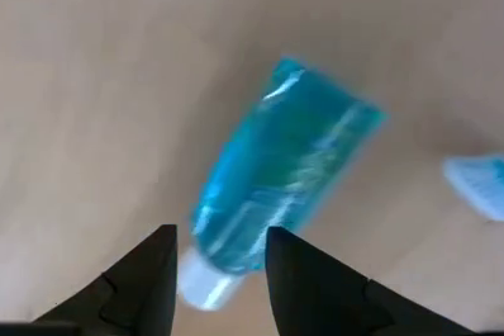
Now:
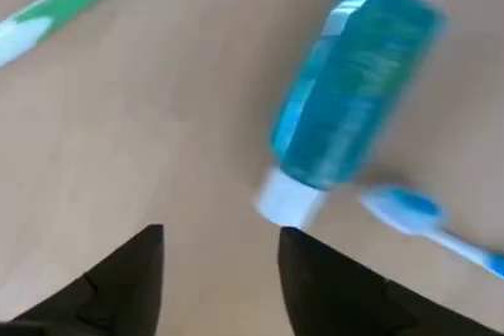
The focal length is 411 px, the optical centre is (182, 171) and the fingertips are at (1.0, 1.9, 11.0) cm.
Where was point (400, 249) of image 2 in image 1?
[477, 235]
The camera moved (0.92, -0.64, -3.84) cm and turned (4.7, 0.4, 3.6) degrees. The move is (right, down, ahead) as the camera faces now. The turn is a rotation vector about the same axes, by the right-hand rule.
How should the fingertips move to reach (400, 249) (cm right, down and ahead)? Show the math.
In image 1: (477, 235)
Lens distortion: small
With the camera's turn undone = (477, 235) rotated by (-4.7, -0.4, -3.6) degrees = (481, 251)
Disparity in x = 481 - 400 = 81 px
Pixels from centre = 481 - 182 = 299 px
Depth = (focal length * move right - pixels from centre * move ahead) / disparity = (411 * 0.92 - 299 * (-3.84)) / 81 = (378.12 - (-1148.16)) / 81 = 1526.28 / 81 = 18.8 cm
Right of the camera = (x - centre x) * depth / focal length = (400 - 182) * 18.8 / 411 = 10.0 cm
Down from the camera = (y - centre y) * depth / focal length = (249 - 171) * 18.8 / 411 = 3.6 cm
Offset = (right, down, depth) - fingertips = (10.0, 3.6, 18.8) - (1.0, 1.9, 11.0) = (9.0, 1.7, 7.8) cm
Between the fingers? no
